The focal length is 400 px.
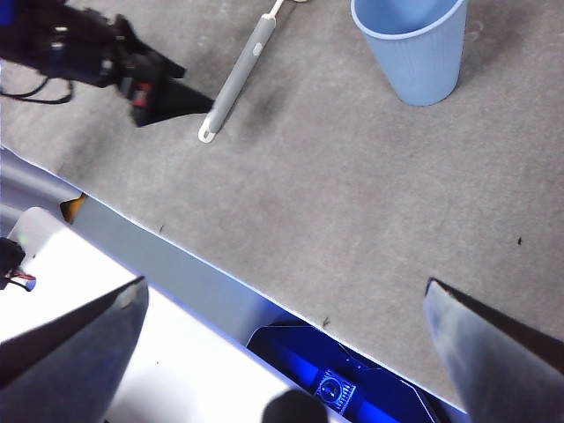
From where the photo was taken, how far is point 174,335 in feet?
1.283

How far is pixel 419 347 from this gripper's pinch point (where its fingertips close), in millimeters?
208

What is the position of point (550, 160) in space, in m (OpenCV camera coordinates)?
(0.199, -0.038, 0.304)

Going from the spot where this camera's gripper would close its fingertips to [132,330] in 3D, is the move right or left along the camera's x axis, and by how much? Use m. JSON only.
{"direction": "left", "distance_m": 0.045}

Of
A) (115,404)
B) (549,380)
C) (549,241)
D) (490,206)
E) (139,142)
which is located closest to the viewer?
(549,380)

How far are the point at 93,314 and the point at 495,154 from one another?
318 mm

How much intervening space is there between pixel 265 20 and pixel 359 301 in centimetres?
32.9

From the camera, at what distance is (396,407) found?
0.886 metres

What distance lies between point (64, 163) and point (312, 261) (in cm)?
40.3

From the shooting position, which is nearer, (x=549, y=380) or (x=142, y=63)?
(x=549, y=380)

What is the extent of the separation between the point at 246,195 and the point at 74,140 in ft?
1.021

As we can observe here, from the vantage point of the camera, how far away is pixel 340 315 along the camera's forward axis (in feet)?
1.088

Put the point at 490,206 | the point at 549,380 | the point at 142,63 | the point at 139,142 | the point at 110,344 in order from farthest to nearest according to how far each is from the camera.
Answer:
the point at 139,142, the point at 142,63, the point at 490,206, the point at 110,344, the point at 549,380

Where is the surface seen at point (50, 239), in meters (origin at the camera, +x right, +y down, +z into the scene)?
(-0.306, 0.037, 0.513)

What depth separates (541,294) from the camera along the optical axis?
279 mm

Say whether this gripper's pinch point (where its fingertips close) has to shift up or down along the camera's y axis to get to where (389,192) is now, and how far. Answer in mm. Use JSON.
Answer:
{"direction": "up", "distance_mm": 42}

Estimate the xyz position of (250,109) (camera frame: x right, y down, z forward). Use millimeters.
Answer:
(-43, -113, 447)

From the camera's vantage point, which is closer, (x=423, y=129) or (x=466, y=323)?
(x=466, y=323)

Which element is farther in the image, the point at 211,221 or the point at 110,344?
the point at 211,221

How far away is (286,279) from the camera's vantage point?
362 mm

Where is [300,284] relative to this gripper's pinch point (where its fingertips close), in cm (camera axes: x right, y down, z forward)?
(1.0, 4.0, 22.2)

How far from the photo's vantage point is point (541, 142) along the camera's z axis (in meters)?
0.311

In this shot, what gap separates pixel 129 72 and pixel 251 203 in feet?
0.528

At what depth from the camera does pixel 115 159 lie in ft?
1.686

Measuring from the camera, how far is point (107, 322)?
0.336 feet

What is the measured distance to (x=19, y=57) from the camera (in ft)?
1.010

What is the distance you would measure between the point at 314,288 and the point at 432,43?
213 millimetres
